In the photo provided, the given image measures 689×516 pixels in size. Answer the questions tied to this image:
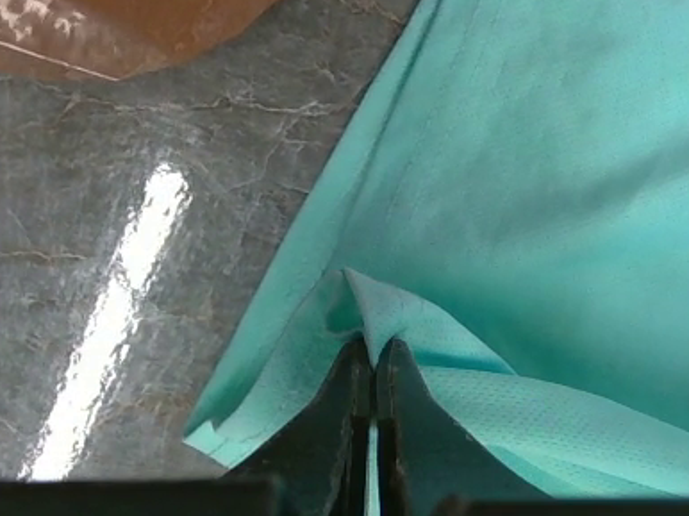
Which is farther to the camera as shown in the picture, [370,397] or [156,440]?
[156,440]

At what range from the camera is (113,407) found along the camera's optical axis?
0.20 meters

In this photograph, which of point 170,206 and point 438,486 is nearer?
point 438,486

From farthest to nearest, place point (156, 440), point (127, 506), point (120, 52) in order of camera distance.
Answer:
1. point (156, 440)
2. point (120, 52)
3. point (127, 506)

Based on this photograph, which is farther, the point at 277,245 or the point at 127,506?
the point at 277,245

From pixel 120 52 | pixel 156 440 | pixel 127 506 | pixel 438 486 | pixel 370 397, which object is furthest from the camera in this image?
pixel 156 440

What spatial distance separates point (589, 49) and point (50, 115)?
15.2 cm

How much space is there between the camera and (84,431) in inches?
8.03

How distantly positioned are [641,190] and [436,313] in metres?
0.08

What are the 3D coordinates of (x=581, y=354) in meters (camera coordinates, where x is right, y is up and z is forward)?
(0.073, -0.030, 0.211)

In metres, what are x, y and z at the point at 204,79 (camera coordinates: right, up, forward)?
(-0.038, 0.049, 0.195)

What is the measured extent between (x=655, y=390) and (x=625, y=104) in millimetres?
89

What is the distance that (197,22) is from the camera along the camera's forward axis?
0.614 feet

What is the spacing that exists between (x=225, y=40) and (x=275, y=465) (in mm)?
140

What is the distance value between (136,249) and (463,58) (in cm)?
10.7

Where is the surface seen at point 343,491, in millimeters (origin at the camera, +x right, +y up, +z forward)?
(0, -25, 73)

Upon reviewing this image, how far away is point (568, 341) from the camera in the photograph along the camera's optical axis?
210 mm

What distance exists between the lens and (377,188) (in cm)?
20.2

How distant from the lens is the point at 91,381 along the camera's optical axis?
202 mm

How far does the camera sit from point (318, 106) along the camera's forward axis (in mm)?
198

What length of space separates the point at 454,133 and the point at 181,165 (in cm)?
7.8

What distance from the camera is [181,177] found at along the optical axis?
197mm

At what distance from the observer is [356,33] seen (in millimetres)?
196
